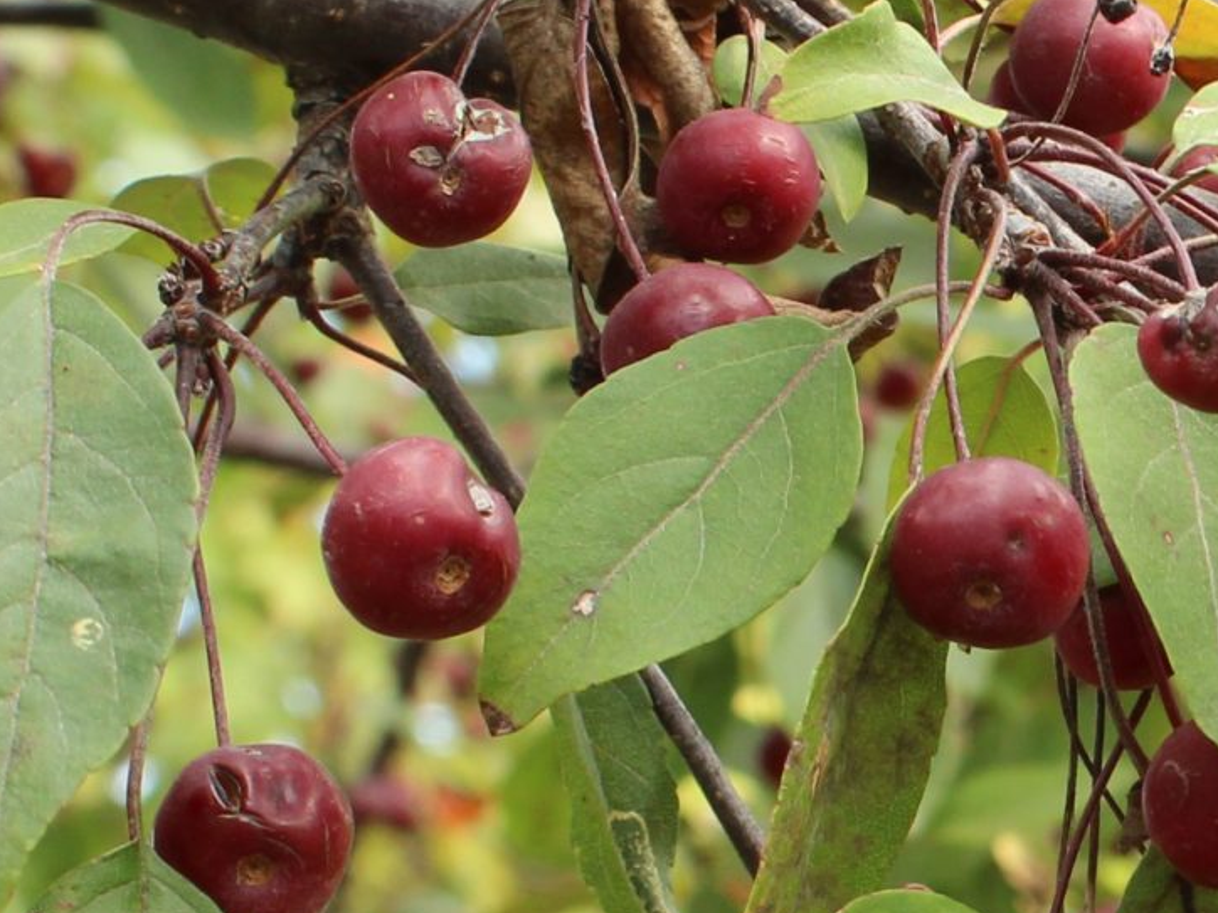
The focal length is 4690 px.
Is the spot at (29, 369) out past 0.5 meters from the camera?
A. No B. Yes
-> A
